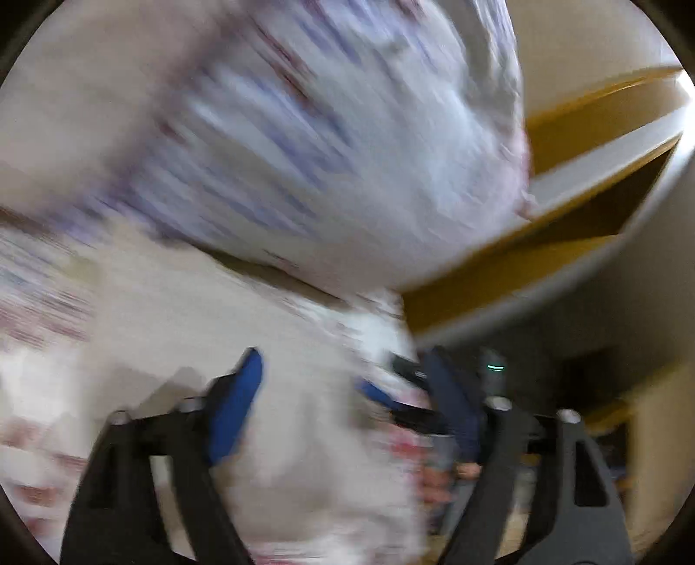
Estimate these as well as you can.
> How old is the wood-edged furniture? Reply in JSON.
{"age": null, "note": "can't tell from the photo"}
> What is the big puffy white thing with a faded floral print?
A pillow
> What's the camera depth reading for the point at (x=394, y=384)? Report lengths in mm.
The depth is 410 mm.
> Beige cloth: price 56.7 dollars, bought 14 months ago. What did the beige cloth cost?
The beige cloth cost 56.7 dollars.
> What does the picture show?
A blurry wide-angle view over what looks like a bed, with a floral pillow, a plain beige cloth, wood-edged furniture at the right and black gripper fingers with blue pads in front.
